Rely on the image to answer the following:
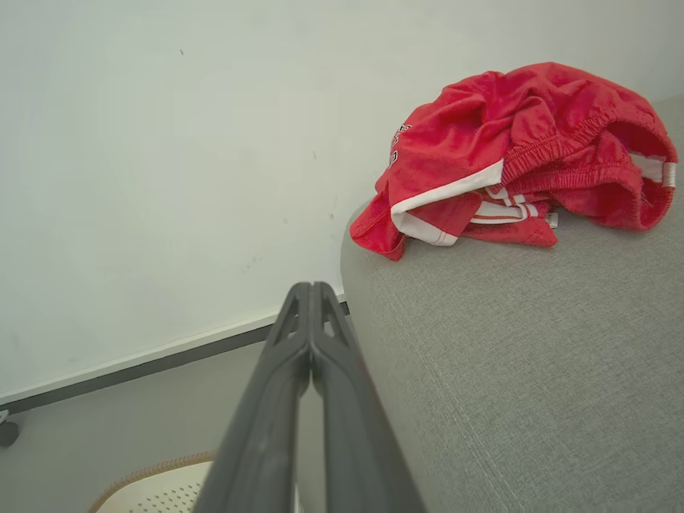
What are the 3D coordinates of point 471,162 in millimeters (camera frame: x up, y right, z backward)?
(74, 101, -284)

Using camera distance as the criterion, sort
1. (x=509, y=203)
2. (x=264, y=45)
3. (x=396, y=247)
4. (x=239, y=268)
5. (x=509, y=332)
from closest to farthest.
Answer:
(x=509, y=332) → (x=509, y=203) → (x=396, y=247) → (x=264, y=45) → (x=239, y=268)

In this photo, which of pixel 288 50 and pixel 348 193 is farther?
pixel 348 193

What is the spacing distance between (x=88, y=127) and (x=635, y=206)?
0.715m

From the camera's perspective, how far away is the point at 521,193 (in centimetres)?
31.4

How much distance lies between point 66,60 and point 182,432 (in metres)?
0.672

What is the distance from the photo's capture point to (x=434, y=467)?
24.9cm

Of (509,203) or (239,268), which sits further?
(239,268)

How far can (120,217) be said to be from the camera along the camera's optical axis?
2.051 feet

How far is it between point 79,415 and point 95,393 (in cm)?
5.9

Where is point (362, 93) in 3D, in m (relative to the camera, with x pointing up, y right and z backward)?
(0.270, 0.033, -0.601)

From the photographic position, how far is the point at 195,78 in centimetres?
54.9

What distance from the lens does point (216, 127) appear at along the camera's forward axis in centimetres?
58.6

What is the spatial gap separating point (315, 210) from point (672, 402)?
576 mm

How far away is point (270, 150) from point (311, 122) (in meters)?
0.085

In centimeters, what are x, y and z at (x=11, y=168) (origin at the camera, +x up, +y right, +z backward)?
(15.2, -56.4, -55.6)

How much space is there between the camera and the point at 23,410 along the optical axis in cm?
79.1

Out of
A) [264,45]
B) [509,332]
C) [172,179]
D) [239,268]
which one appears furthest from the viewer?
[239,268]

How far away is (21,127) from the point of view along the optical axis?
1.748 feet

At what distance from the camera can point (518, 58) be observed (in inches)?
24.05

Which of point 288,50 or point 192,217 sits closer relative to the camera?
point 288,50

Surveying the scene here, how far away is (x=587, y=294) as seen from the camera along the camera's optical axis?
0.254 m

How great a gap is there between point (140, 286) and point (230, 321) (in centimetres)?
20.1
